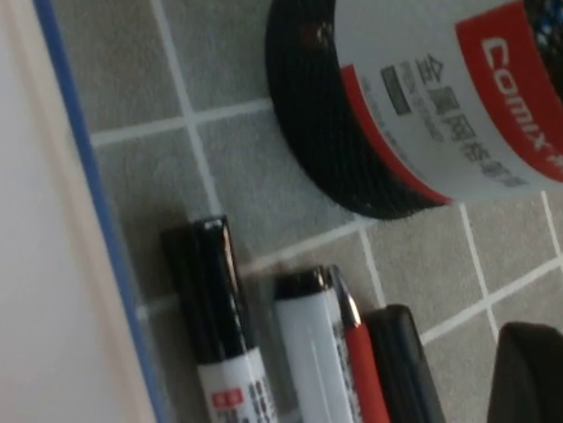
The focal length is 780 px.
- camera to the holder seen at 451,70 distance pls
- 0.162 meters or so.
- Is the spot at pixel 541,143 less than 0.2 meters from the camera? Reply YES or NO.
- YES
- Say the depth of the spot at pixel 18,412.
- It's about 0.101 meters away.
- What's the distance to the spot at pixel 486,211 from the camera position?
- 0.254 meters from the camera.
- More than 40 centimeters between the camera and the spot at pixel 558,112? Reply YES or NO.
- NO
